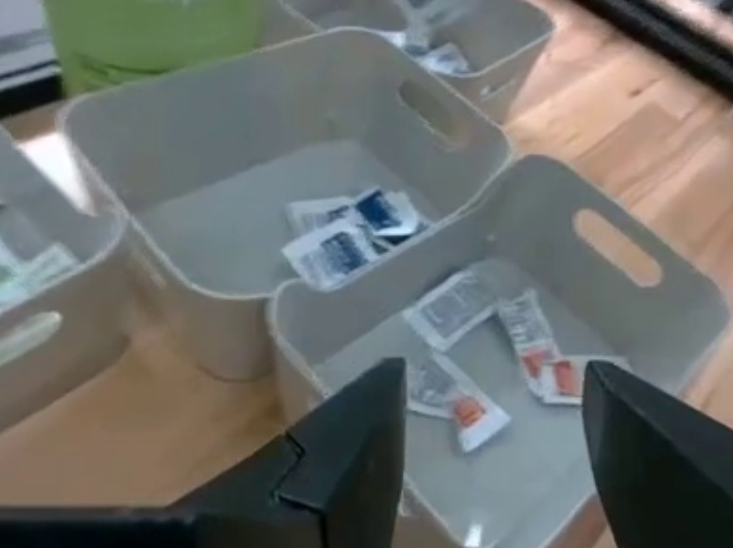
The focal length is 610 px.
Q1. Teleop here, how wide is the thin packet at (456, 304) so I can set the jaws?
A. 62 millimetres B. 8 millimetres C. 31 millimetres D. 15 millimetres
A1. C.

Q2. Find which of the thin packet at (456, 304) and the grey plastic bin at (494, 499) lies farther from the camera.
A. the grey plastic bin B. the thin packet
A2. B.

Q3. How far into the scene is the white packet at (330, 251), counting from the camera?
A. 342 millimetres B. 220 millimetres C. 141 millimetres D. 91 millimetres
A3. A.

